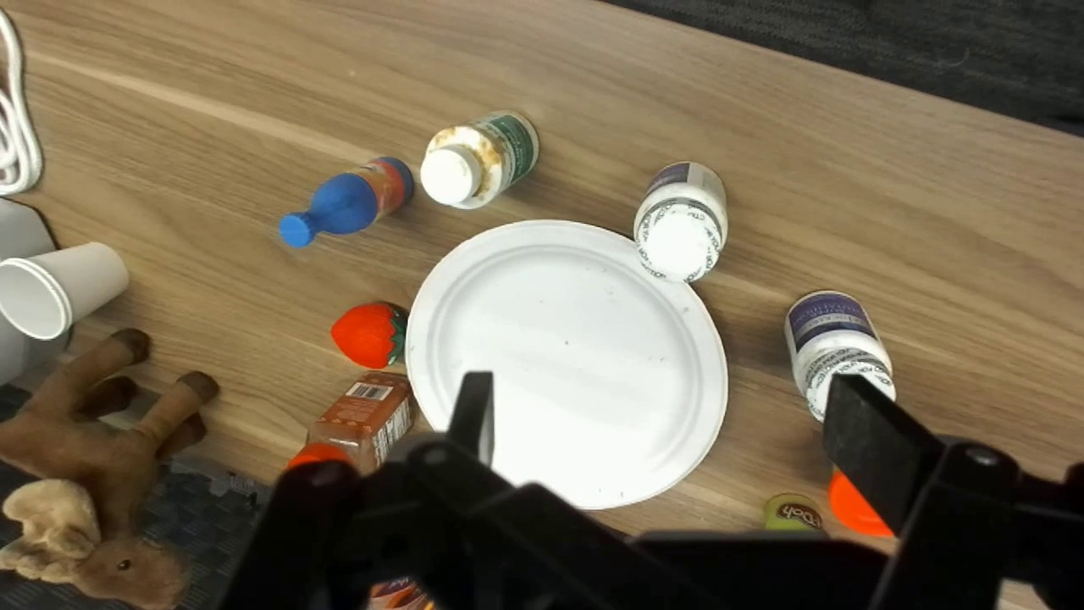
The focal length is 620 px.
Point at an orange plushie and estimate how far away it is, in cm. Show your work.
Position in the image: (369, 335)
Edges: (330, 330), (405, 338)
Size in the image = √((405 - 330)² + (338 - 330)²) = 75 px
Real size ≈ 5.1 cm
Depth = focal length × real size / size in the image = 620 × 5.1 / 75 = 42.2 cm
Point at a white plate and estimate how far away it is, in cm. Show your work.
Position in the image: (567, 364)
Edges: (433, 268), (707, 454)
Size in the image = √((707 - 433)² + (454 - 268)²) = 331 px
Real size ≈ 22.2 cm
Depth = focal length × real size / size in the image = 620 × 22.2 / 331 = 41.6 cm
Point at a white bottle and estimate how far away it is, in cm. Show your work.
Position in the image: (682, 222)
Edges: (641, 202), (726, 242)
Size in the image = √((726 - 641)² + (242 - 202)²) = 94 px
Real size ≈ 4.5 cm
Depth = focal length × real size / size in the image = 620 × 4.5 / 94 = 29.7 cm
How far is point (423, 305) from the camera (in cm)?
41.8
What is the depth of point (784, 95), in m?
0.33
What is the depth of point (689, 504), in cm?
45.5
